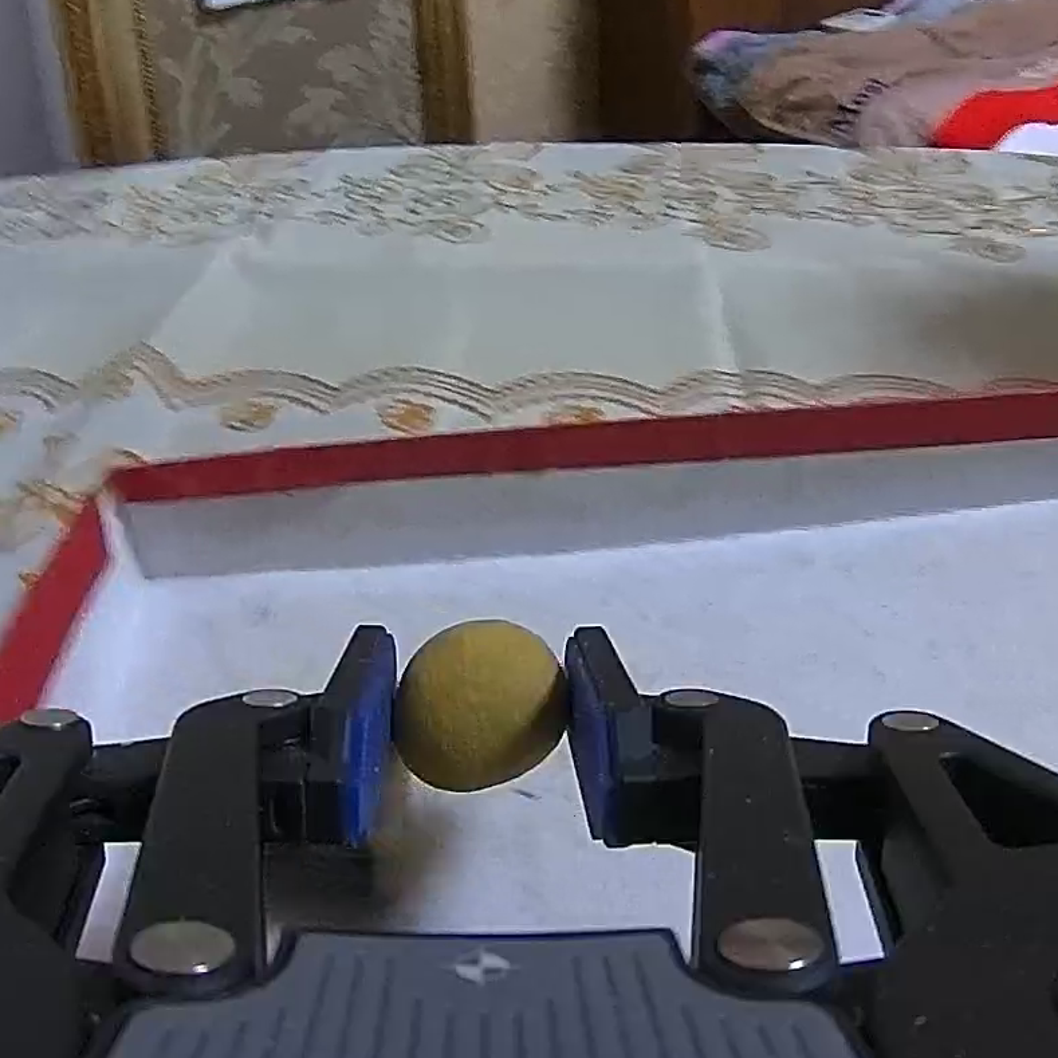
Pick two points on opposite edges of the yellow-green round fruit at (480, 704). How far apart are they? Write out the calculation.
Actual span ≈ 2.4 cm
Endpoints: (480, 621), (480, 789)
Span in the image = 789 - 621 = 168 px
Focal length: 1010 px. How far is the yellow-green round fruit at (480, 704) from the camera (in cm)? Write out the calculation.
Depth = focal length · actual span / span in the image = 1010 · 2.4 / 168 = 14.4 cm
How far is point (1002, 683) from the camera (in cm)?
19.9
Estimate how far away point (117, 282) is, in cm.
41.9
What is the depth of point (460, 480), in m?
0.240
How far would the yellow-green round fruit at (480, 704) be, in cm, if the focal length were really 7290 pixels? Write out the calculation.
Depth = focal length · actual span / span in the image = 7290 · 2.4 / 168 = 104.1 cm
